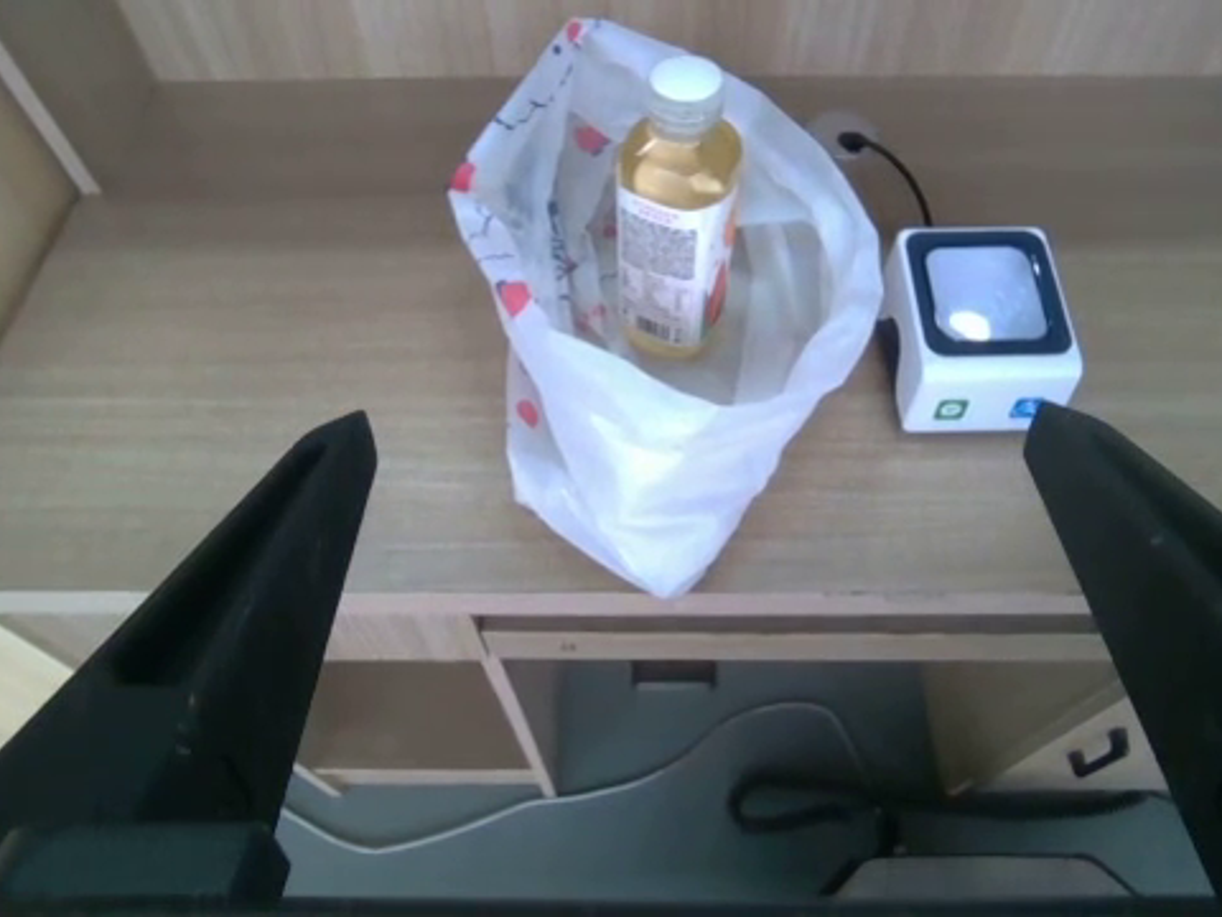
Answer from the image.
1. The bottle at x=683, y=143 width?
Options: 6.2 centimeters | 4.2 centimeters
6.2 centimeters
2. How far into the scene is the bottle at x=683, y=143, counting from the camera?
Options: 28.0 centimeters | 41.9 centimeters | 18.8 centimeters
41.9 centimeters
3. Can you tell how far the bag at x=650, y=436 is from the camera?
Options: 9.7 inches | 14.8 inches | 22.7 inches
14.8 inches
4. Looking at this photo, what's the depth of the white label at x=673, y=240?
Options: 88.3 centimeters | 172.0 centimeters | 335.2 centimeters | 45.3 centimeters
45.3 centimeters
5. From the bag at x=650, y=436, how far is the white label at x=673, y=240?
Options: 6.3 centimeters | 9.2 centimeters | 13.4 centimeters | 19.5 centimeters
13.4 centimeters
